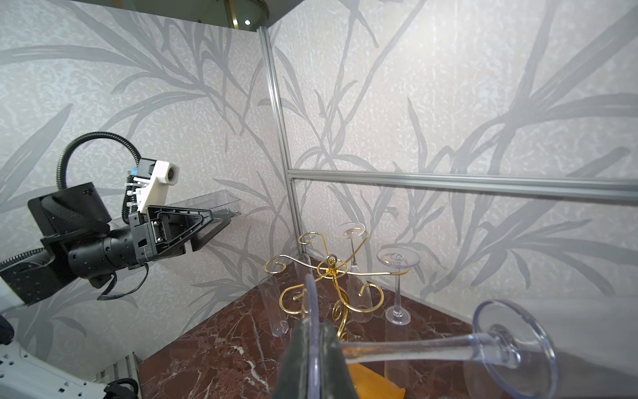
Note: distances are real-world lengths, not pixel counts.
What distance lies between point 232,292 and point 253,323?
0.768ft

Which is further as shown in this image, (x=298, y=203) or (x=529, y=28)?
(x=298, y=203)

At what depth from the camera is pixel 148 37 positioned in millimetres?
672

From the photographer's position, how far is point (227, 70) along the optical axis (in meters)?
0.841

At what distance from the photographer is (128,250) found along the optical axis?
0.319 m

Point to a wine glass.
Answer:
(414,348)

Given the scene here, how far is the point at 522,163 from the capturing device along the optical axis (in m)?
0.490

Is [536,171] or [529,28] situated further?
[536,171]

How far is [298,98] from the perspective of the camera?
0.905 m

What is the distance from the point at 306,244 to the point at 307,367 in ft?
3.605

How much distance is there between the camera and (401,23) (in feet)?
1.880

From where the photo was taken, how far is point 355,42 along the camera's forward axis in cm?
67.3

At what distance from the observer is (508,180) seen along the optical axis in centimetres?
48.1

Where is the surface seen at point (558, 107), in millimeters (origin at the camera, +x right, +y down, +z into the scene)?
(478, -169, 431)

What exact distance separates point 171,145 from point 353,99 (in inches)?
24.24

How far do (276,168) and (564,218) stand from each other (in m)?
0.911

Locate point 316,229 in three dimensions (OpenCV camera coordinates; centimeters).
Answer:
(2.7, 12.8, 106.4)

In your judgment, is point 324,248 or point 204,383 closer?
point 204,383
